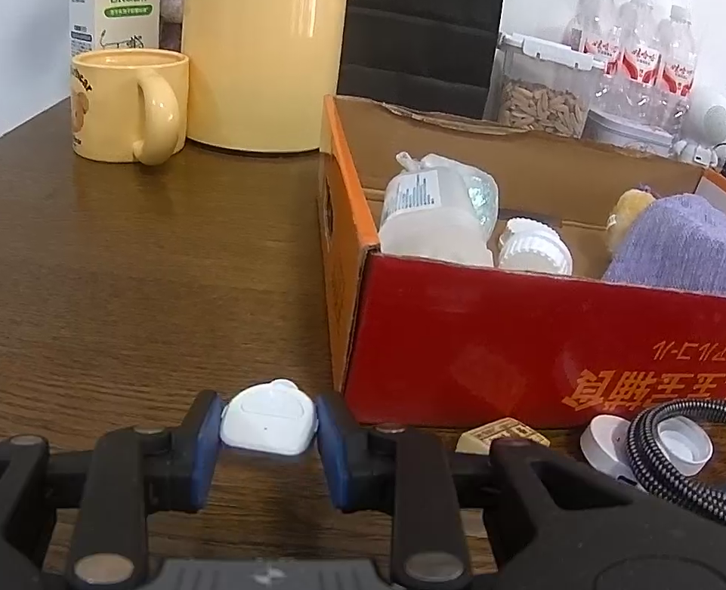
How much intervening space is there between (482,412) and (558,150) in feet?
0.85

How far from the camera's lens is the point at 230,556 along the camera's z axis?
0.489 feet

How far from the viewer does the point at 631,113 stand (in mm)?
644

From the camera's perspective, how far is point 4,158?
37.4cm

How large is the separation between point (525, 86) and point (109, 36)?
426mm

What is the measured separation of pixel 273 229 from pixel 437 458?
258 mm

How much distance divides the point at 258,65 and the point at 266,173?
0.290ft

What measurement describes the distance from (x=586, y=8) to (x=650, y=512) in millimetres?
716

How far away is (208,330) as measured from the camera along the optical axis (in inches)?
9.48

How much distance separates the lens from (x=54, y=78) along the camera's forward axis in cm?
62.8

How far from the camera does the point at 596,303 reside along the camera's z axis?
18.1cm

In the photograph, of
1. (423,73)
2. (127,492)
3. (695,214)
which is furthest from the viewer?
(423,73)

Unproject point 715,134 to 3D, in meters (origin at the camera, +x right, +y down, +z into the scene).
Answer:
(0.506, -0.211, 0.660)

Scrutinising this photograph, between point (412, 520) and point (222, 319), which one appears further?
point (222, 319)

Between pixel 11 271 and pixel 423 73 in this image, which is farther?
pixel 423 73

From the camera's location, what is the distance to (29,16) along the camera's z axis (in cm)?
57.8

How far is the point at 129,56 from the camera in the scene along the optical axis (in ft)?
1.38

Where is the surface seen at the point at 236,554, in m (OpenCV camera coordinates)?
(-0.035, 0.077, 0.151)

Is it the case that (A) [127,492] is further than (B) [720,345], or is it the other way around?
(B) [720,345]

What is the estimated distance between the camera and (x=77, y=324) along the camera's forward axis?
0.737 ft

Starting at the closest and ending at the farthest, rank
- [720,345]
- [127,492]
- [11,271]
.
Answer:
1. [127,492]
2. [720,345]
3. [11,271]

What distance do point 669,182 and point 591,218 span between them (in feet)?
0.26

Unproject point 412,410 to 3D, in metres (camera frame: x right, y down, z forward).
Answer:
(0.018, 0.042, 0.202)
